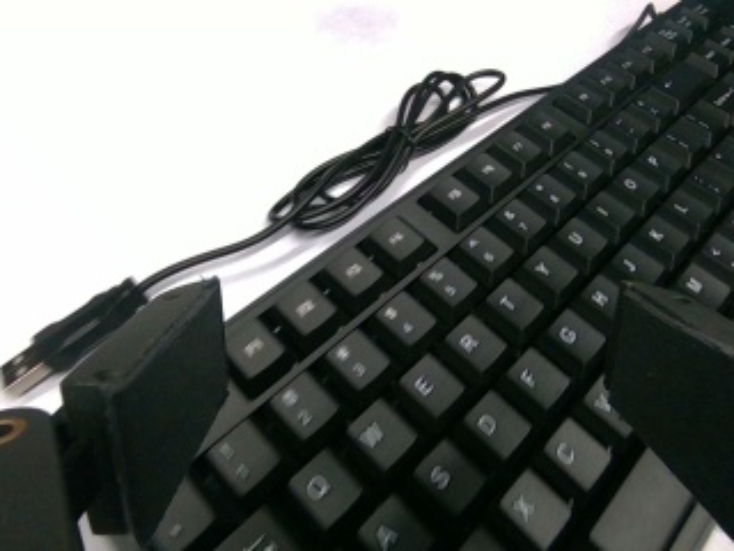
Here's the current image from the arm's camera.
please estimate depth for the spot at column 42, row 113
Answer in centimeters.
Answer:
22.2cm
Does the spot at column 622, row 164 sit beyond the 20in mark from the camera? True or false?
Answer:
False
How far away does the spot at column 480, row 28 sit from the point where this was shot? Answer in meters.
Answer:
0.279m
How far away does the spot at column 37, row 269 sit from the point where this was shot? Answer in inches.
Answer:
6.9in
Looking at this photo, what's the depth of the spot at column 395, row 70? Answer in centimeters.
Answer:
25.4cm
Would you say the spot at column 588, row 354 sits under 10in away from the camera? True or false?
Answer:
True
